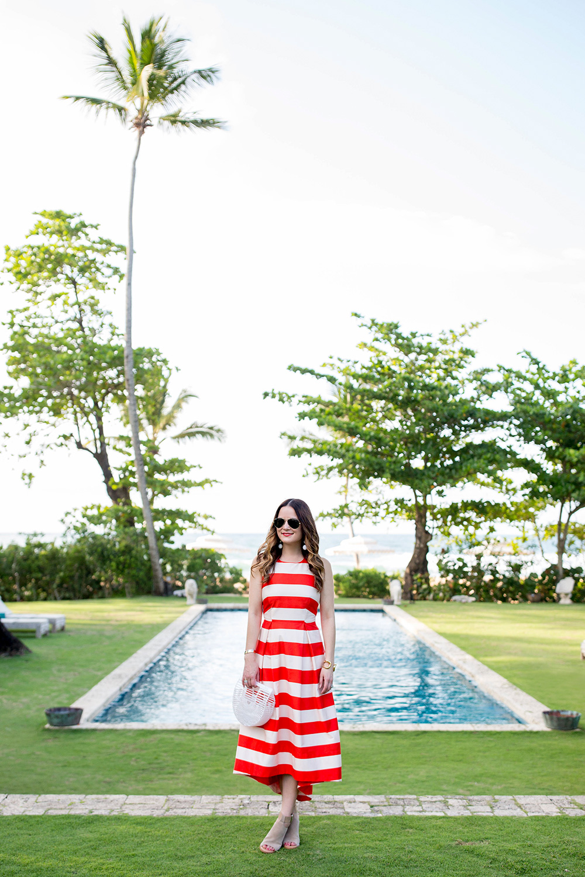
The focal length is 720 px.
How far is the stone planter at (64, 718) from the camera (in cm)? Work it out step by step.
Opposite edges: (45, 713), (82, 713)
Physical size ≈ 30.6 cm
Size in the image = 82 − 45 = 37 px
Distance = focal length × physical size / size in the image = 720 × 30.6 / 37 = 595.5 cm
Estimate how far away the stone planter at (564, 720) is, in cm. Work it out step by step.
Opposite edges: (542, 715), (580, 717)
Physical size ≈ 31.0 cm
Size in the image = √((580 − 542)² + (717 − 715)²) = 38 px
Distance = focal length × physical size / size in the image = 720 × 31.0 / 38 = 587.4 cm
